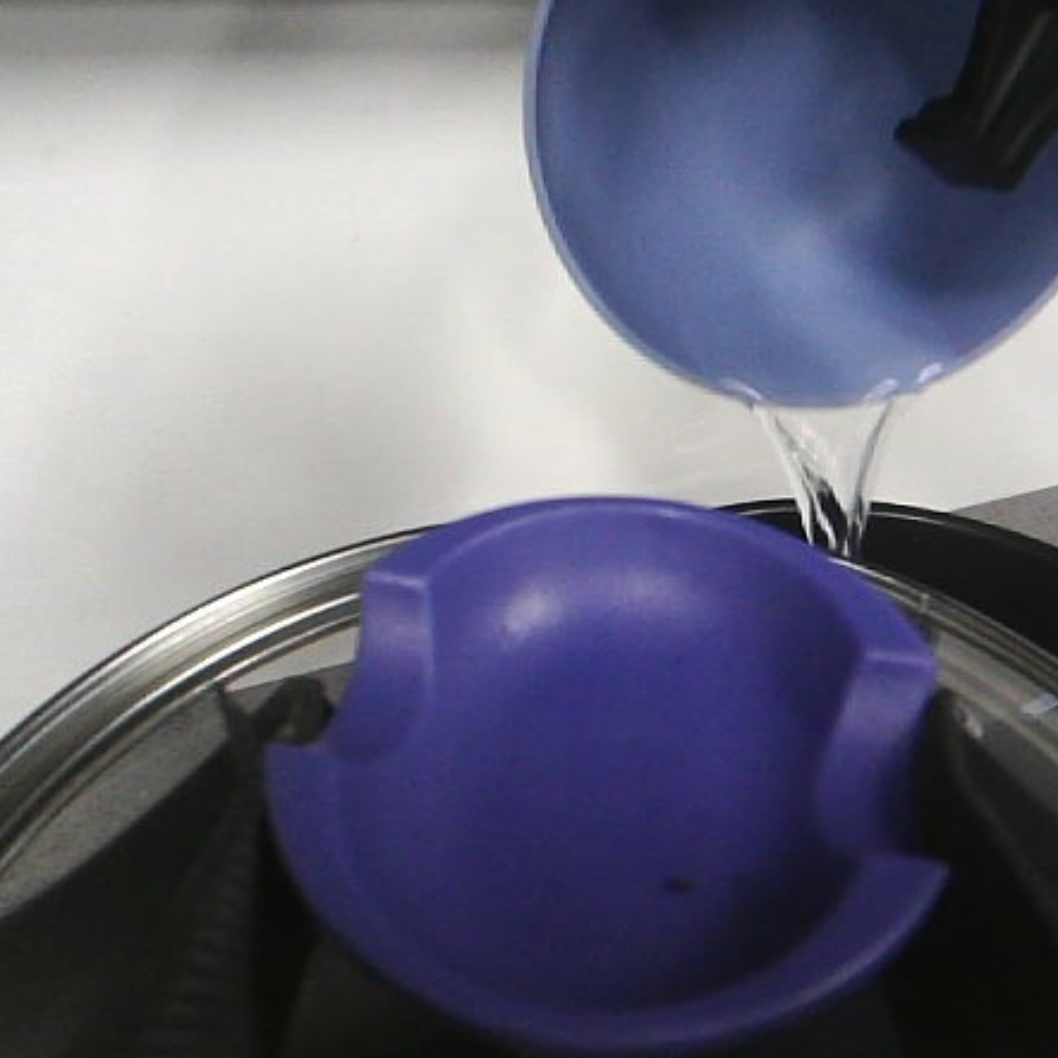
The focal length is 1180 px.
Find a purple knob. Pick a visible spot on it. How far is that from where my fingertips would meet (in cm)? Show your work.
Where the fingertips would meet: at (605, 771), depth ≈ 11.6 cm
Purple knob: at (609, 774), depth ≈ 11.1 cm
Forward = object depth - fingertip depth = 11.1 - 11.6 = -0.5 cm
Right of the fingertips ≈ 0.0 cm
Down from the fingertips ≈ -0.1 cm
Straight-line distance = √(forward² + right² + down²) = √((-0.5)² + 0.0² + (-0.1)²) = 0.5 cm
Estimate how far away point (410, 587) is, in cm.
11.3
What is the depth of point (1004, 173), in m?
0.246
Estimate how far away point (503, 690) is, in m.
0.115
